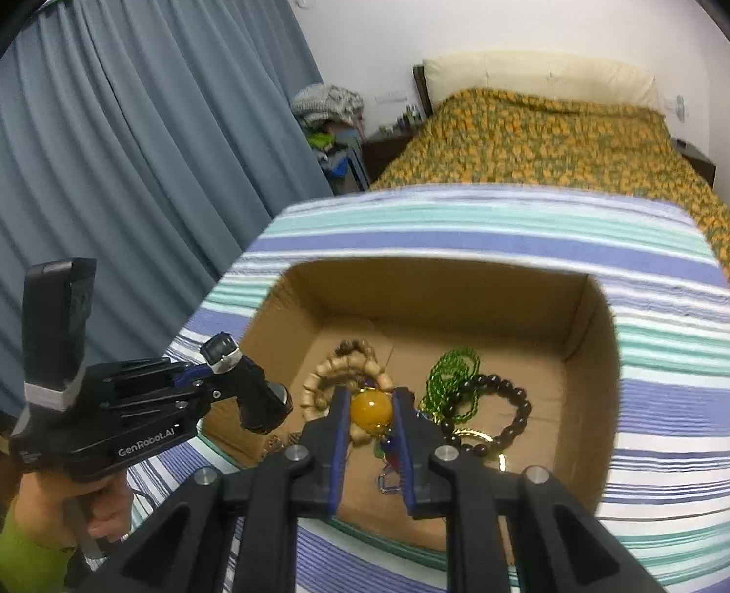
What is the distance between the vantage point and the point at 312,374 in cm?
29.0

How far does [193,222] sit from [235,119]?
63.9cm

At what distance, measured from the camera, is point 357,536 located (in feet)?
0.611

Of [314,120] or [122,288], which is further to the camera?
[314,120]

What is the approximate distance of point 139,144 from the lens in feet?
3.022

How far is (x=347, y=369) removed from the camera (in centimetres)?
28.5

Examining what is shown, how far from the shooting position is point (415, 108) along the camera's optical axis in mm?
1959

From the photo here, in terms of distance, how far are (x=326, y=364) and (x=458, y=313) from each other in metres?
0.138

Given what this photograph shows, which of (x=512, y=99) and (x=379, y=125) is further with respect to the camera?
(x=379, y=125)

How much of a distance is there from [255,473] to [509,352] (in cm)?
24.2

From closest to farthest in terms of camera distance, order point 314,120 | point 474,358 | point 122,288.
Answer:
point 474,358 → point 122,288 → point 314,120

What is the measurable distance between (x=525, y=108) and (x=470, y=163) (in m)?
0.700

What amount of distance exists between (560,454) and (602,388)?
6.8 centimetres

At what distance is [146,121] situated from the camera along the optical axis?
0.907 m

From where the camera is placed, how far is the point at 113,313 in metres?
0.956

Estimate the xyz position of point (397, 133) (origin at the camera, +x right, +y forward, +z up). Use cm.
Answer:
(24.2, 200.7, 123.3)

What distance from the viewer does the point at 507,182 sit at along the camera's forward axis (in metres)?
1.045

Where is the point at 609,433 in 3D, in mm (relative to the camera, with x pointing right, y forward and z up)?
(128, 104, -69)

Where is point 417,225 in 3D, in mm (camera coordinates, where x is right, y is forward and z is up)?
(81, 446, 110)

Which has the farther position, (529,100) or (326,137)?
(326,137)

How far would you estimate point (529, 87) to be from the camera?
1.310m

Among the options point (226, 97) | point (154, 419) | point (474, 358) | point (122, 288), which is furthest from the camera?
point (226, 97)

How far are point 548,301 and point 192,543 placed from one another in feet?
0.822
